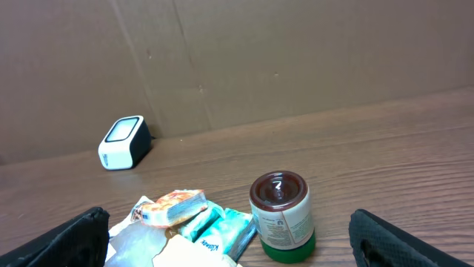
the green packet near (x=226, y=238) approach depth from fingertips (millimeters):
134
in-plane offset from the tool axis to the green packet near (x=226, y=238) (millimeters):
11 to the left and 160 down
